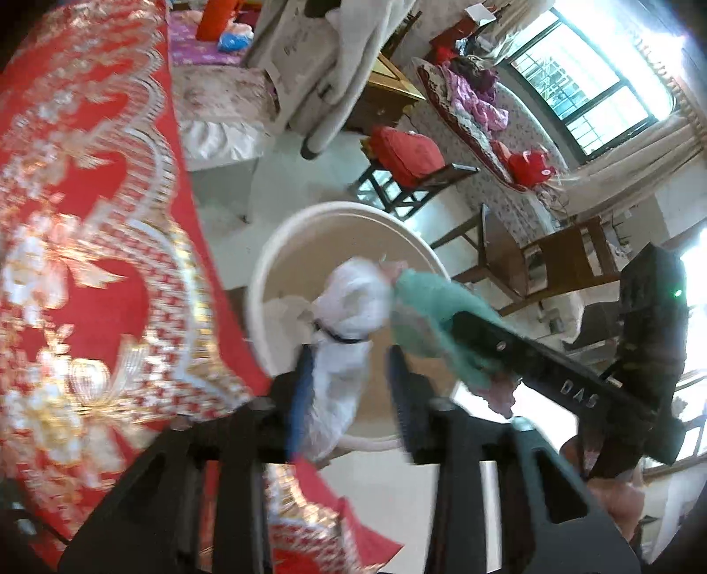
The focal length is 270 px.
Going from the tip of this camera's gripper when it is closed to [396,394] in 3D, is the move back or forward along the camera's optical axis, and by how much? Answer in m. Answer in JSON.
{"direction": "back", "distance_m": 0.040}

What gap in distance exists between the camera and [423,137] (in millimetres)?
1172

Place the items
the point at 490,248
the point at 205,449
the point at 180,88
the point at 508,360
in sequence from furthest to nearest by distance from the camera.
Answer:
the point at 490,248
the point at 180,88
the point at 508,360
the point at 205,449

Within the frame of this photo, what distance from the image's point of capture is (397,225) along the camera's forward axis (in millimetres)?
326

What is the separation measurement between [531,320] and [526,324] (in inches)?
5.67

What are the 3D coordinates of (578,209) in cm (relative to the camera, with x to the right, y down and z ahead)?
(200.4, -69.7, 169.1)

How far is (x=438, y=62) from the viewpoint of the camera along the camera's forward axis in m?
1.745

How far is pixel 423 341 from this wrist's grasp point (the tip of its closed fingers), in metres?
0.057

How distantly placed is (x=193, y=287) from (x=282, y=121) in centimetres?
65.4

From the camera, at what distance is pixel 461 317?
0.470ft

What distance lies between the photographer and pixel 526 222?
1616 mm

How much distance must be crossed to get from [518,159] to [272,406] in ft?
7.560

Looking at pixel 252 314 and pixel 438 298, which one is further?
pixel 252 314

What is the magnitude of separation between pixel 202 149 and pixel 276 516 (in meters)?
0.690

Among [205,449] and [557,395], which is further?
[557,395]

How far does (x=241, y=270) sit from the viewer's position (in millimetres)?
910

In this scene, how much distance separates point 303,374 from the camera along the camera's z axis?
9.6 centimetres

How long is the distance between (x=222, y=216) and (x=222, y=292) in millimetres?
892

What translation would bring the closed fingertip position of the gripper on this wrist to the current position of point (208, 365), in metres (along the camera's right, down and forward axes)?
(-0.080, 0.009, 0.005)

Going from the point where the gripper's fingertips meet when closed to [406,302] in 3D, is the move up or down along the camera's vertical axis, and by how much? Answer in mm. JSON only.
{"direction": "up", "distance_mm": 27}

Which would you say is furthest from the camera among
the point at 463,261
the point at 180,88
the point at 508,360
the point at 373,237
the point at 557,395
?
the point at 463,261

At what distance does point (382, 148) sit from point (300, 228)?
994 mm

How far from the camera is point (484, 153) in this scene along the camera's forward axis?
5.436ft

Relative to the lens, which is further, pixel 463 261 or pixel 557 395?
pixel 463 261

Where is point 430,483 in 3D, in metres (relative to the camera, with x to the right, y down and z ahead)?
(0.348, 0.845, 0.927)

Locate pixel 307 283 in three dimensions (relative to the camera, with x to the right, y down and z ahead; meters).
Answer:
(-0.070, -0.009, 0.446)

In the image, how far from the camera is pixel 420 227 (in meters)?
1.528
